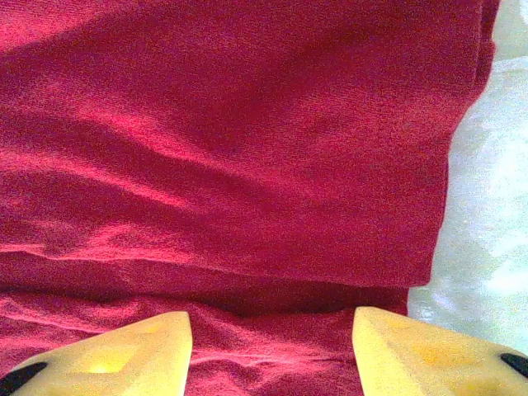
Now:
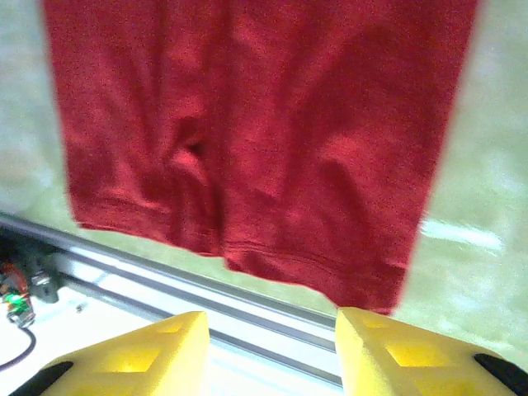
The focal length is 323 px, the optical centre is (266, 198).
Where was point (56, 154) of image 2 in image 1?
out of view
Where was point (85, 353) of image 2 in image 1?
on the gripper
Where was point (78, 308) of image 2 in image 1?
out of view
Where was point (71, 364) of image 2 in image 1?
on the gripper
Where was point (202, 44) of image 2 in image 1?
out of view
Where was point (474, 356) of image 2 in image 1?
on the gripper
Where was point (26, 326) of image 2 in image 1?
out of view
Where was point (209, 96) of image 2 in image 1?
out of view
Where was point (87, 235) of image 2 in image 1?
out of view
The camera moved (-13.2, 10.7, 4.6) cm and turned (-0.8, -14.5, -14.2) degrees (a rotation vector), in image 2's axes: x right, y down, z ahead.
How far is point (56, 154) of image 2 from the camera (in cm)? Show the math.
Match in image 1: out of view, so can't triangulate
Estimated depth: about 26.3 cm
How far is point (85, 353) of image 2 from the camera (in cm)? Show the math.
Match in image 1: it moves with the camera, so can't triangulate
Estimated depth: about 6.7 cm
